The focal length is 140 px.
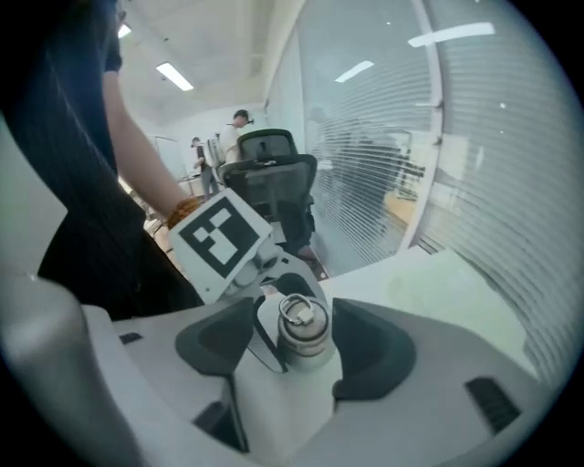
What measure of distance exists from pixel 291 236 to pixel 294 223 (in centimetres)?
8.7

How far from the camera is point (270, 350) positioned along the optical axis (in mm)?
115

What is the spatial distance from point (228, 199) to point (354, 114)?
0.750 m

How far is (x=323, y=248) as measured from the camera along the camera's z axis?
122.1 cm

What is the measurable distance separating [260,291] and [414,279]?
27.5cm

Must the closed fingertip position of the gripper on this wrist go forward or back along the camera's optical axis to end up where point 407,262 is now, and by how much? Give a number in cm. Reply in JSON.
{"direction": "forward", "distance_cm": 20.8}

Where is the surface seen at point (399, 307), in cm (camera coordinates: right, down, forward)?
(21.8, 15.5, 21.5)

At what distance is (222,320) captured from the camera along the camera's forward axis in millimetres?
63

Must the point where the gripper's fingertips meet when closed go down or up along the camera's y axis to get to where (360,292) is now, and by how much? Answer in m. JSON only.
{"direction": "down", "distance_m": 0.080}

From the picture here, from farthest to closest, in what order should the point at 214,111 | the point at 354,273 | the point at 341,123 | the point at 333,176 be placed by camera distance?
the point at 214,111, the point at 333,176, the point at 341,123, the point at 354,273

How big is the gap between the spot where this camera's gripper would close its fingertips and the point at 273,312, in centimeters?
18.6

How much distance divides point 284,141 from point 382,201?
537 mm

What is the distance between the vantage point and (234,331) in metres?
0.073

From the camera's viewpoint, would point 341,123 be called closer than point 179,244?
No

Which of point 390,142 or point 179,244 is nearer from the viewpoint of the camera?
point 179,244

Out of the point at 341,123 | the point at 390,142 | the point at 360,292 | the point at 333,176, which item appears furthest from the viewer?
the point at 333,176

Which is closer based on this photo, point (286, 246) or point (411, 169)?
point (411, 169)

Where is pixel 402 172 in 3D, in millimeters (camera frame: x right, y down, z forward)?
(391, -206, 384)

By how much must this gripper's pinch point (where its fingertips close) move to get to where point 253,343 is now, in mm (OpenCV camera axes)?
(-32, 62, 8)

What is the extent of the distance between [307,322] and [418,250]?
0.462m

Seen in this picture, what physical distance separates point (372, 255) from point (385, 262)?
34.4 centimetres

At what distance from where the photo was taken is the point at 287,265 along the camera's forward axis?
0.169 metres

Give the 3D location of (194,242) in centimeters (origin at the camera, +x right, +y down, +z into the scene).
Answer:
(-7.0, 0.8, 8.8)

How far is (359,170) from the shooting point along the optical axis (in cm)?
60.2

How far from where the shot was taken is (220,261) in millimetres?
97

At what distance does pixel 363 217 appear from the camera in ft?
2.164

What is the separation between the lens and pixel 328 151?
0.825m
